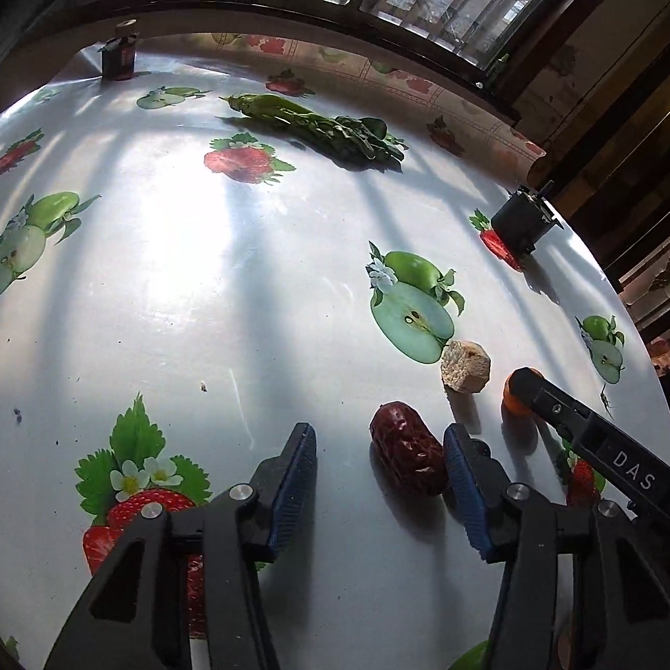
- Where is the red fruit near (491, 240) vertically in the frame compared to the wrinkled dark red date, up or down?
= up
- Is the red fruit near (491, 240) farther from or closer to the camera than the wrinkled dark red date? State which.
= farther
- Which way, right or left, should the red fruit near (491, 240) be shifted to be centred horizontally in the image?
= left
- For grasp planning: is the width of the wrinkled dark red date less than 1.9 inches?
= yes
